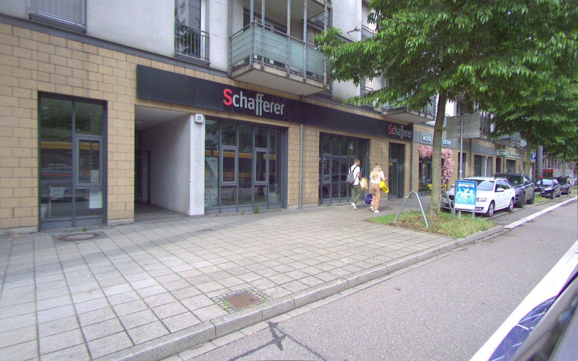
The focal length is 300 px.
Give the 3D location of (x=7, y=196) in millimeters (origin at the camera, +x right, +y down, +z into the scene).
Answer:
(-5713, 392, 6144)

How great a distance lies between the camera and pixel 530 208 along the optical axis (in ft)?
46.9

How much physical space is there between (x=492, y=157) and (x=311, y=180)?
23747 millimetres

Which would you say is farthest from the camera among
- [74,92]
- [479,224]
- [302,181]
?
[302,181]

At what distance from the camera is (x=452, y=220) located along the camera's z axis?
8661 mm

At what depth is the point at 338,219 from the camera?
8.93 m

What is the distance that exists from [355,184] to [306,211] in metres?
2.28

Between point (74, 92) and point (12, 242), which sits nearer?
point (12, 242)

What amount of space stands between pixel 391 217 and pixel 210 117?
6.31 metres

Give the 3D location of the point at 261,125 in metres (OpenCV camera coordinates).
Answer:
(-0.85, -1.77, 10.66)

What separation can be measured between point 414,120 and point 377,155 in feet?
11.8

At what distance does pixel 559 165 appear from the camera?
43.2 metres

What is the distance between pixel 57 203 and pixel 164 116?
3837mm

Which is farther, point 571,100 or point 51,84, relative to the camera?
point 571,100

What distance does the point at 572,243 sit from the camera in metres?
6.95

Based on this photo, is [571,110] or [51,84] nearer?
[51,84]

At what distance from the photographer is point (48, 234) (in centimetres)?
631

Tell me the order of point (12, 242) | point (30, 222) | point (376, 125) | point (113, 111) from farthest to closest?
point (376, 125)
point (113, 111)
point (30, 222)
point (12, 242)

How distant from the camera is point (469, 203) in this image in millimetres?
9560

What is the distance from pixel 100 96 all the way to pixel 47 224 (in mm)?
3110

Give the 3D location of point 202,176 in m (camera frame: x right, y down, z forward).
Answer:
(-2.93, -0.02, 10.56)

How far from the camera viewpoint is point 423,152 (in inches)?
699

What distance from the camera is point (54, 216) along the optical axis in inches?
335
